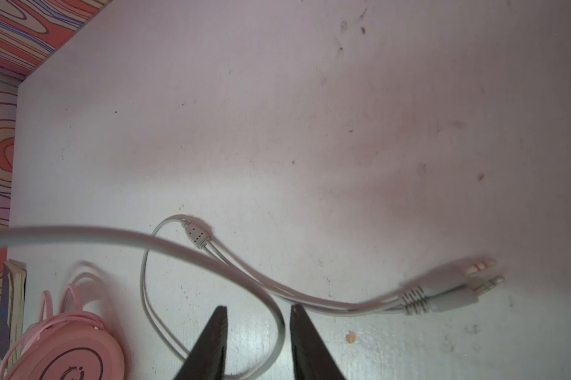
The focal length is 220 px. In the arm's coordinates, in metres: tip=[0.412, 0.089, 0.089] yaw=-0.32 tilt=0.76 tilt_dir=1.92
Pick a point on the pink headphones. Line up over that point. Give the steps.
Pink headphones: at (71, 354)
Where the gripper would land: (309, 276)
Error right in the image ≈ -0.249 m
Error up in the image ≈ -0.097 m
Image right, in the arm's axes = (cos(yaw), sin(yaw)) = (cos(-0.32), sin(-0.32)) = (0.949, -0.315)
Image up, in the arm's axes = (-sin(yaw), cos(yaw)) = (0.315, 0.949)
Move = error right * image right + error up * image up = -0.249 * (0.949, -0.315) + (-0.097) * (0.315, 0.949) = (-0.267, -0.014) m
New position = tip + move = (0.412, 0.089) + (-0.267, -0.014) = (0.145, 0.075) m
Length of the move = sqrt((-0.267)^2 + (-0.014)^2) = 0.267 m
Lined up before the move (within 0.02 m)? 0.267 >= 0.02, so no
